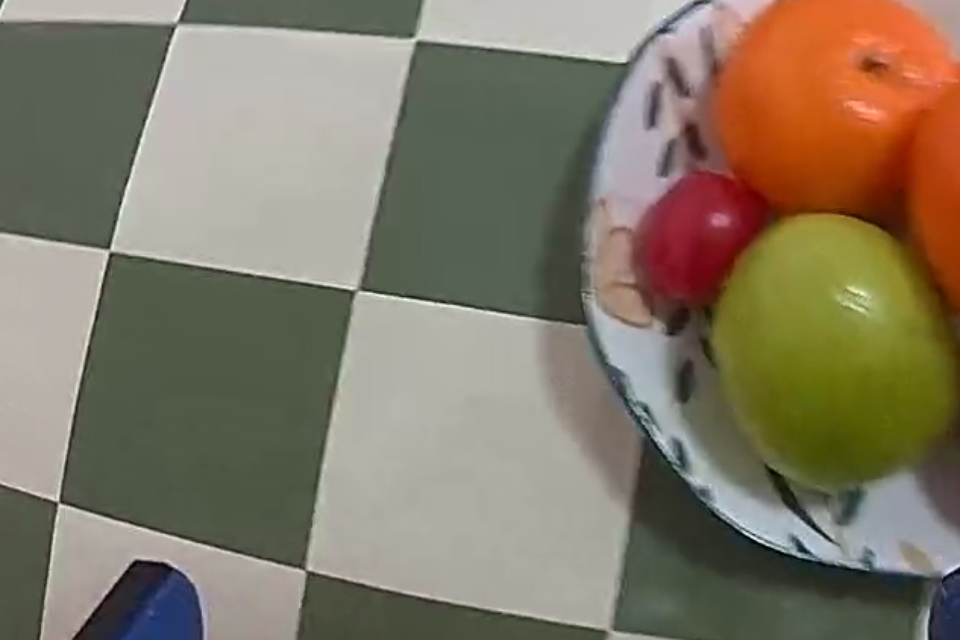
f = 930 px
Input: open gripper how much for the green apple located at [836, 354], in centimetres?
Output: Close to 4.7 cm.
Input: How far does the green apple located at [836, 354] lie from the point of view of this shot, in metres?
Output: The camera is 0.173 m from the green apple located at [836, 354].
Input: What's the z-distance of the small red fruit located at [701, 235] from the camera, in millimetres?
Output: The depth is 206 mm.
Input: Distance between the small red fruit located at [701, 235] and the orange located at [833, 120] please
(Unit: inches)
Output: Straight line: 1.5 in.
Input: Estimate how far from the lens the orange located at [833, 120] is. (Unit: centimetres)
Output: Somewhere near 19.0 cm.
